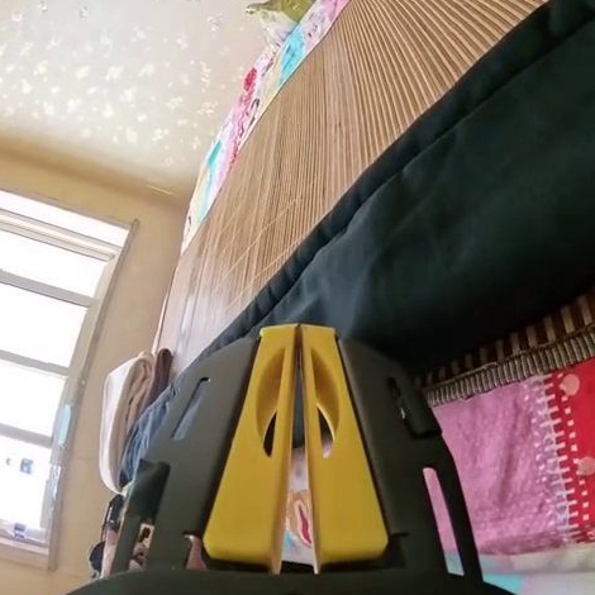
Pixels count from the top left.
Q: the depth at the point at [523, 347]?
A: About 0.12 m
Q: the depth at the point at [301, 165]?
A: About 0.46 m
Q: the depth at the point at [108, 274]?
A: About 1.75 m
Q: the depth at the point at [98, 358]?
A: About 1.48 m
